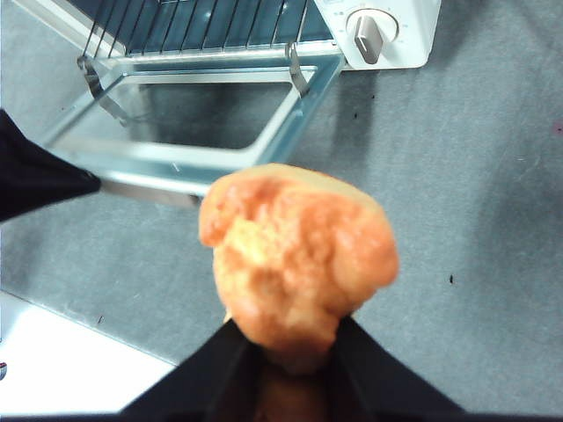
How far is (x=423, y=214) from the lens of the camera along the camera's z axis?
1.008 feet

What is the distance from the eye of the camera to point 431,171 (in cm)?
31.4

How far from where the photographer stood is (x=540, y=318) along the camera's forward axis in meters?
0.257

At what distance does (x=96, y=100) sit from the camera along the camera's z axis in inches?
18.57

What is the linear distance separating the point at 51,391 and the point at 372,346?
457 mm

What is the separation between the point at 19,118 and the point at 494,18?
2.082 ft

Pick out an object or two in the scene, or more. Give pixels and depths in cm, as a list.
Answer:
- bread [297, 254]: 8.5 cm

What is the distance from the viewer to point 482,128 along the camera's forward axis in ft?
1.005

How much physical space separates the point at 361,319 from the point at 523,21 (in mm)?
268

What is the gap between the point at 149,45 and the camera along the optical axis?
44.2cm

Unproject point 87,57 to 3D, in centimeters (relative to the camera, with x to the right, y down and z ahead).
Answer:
(-23.1, -17.5, 45.8)

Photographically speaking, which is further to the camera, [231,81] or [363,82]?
[231,81]

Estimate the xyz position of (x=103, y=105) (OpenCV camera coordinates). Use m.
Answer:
(-0.217, -0.123, 0.467)

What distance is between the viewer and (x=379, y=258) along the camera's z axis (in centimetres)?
8.6

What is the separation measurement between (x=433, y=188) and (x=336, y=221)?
244 millimetres

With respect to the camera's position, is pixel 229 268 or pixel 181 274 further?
pixel 181 274

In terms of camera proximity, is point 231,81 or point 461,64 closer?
point 461,64

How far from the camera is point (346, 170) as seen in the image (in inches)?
13.60
